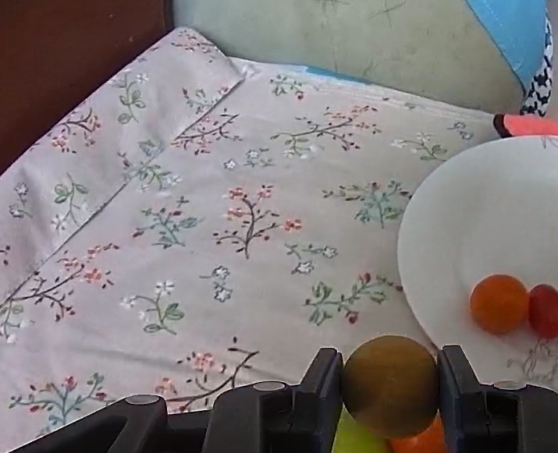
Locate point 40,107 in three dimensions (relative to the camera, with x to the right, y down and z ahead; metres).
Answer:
(-0.166, -0.079, 0.371)

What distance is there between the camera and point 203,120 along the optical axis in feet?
1.47

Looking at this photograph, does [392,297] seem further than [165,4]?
No

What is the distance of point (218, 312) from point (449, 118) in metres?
0.25

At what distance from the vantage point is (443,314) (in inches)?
11.31

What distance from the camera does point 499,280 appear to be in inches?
10.87

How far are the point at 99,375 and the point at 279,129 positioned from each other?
0.23 m

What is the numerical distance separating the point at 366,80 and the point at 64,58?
24.6 cm

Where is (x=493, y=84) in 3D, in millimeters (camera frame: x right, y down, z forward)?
(171, -116, 439)

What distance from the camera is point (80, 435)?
0.09m

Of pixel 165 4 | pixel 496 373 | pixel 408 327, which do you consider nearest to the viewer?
pixel 496 373

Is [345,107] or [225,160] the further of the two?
[345,107]

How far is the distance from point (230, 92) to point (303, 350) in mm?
257

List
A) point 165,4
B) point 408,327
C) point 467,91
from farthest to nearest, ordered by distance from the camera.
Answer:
point 165,4, point 467,91, point 408,327

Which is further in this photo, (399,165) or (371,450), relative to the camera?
(399,165)

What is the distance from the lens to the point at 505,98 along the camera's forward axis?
0.45 meters

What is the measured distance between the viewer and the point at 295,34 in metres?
0.48

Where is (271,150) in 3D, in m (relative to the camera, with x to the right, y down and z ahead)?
(-0.006, -0.053, 0.413)

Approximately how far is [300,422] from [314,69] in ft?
1.37

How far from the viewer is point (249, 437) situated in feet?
0.29

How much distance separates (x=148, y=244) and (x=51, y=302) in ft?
0.23

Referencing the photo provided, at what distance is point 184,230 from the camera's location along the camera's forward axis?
1.159 feet

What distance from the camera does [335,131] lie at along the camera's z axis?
425 millimetres
